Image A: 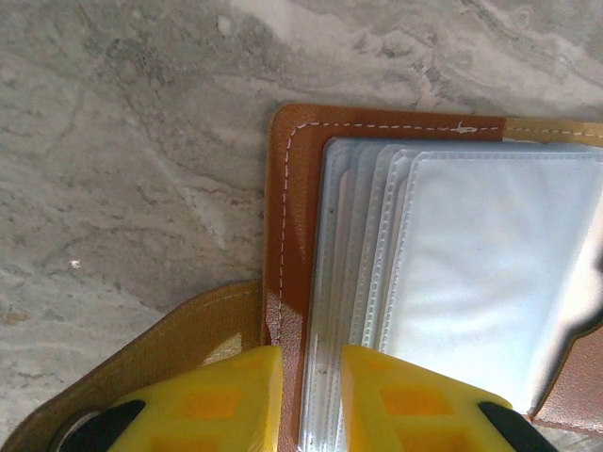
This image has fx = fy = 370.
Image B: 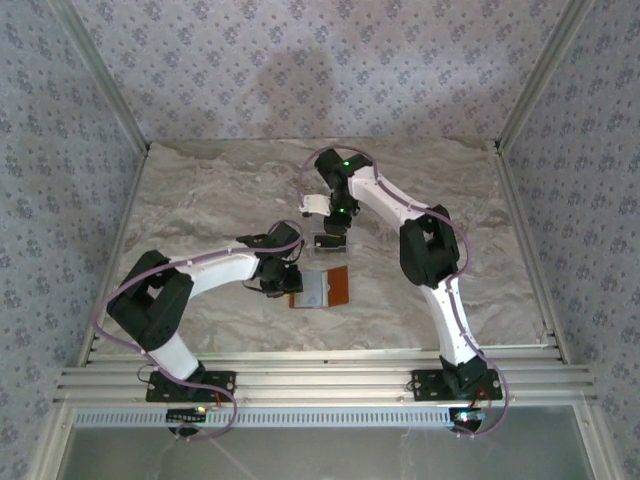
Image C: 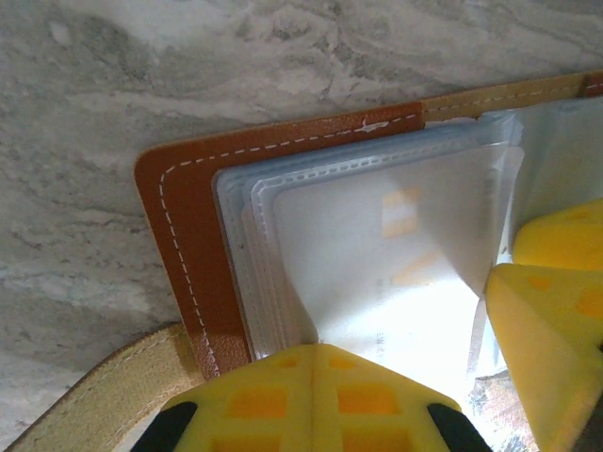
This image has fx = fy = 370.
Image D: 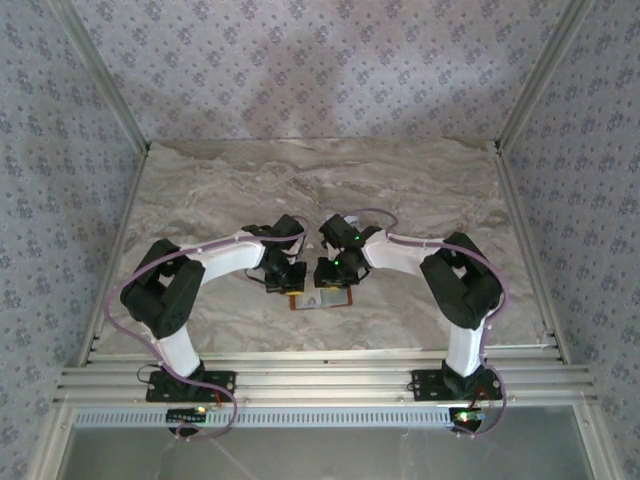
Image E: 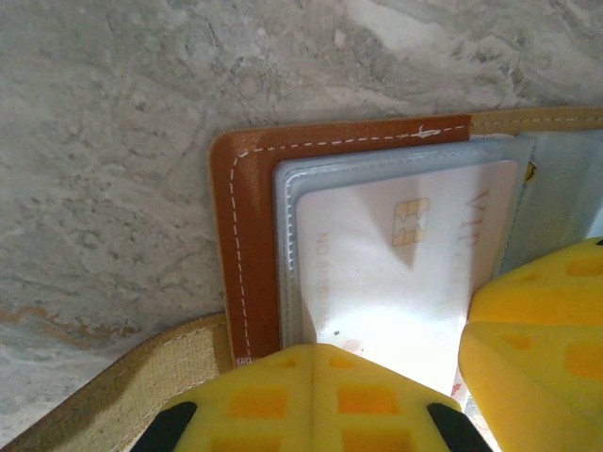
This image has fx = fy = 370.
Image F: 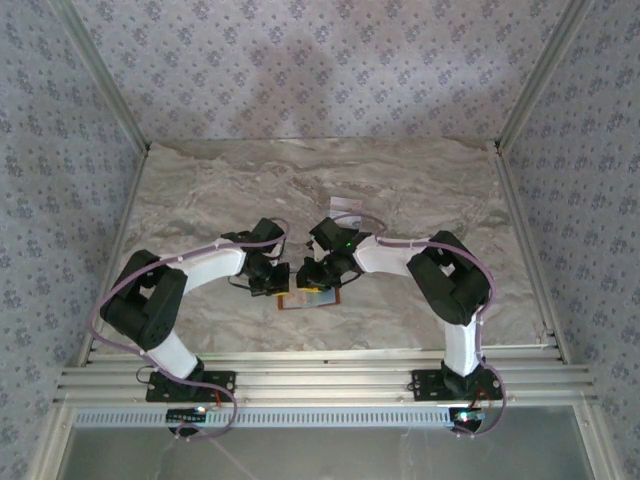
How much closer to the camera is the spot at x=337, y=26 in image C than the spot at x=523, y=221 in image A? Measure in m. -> 0.020m
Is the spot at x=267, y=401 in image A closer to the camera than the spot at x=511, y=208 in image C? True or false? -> true
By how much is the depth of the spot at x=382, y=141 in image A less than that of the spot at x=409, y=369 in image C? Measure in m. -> 0.029m
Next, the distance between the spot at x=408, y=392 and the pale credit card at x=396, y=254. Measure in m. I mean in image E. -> 0.031m
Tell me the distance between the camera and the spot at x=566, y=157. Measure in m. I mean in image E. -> 0.096m
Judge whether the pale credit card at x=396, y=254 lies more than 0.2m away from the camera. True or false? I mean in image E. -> false
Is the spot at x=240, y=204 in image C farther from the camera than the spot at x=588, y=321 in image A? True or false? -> false
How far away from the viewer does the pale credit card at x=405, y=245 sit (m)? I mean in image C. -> 0.085m
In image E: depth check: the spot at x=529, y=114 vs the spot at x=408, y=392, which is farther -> the spot at x=529, y=114
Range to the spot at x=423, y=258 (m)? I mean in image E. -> 0.089m
